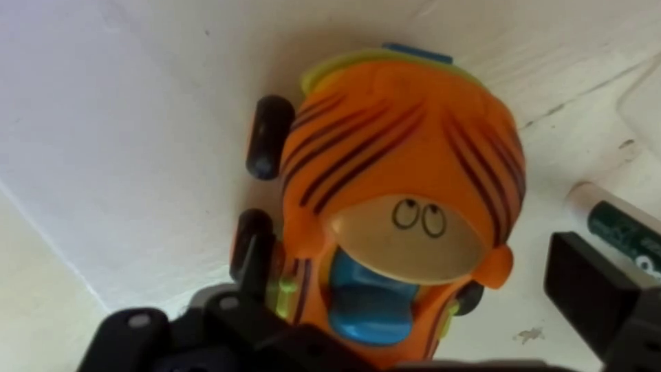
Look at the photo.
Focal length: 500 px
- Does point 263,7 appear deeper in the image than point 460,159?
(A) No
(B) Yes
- (B)
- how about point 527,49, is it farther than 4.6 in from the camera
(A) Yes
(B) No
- (A)
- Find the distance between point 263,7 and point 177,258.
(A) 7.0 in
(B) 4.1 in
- (B)
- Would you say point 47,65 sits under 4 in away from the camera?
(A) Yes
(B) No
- (B)
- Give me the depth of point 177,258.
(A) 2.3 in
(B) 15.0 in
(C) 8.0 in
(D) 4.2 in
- (C)
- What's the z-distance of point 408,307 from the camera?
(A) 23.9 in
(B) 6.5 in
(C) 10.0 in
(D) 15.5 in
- (B)
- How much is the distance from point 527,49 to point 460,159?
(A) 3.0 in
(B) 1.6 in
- (A)
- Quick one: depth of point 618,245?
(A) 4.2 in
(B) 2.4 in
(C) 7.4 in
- (C)
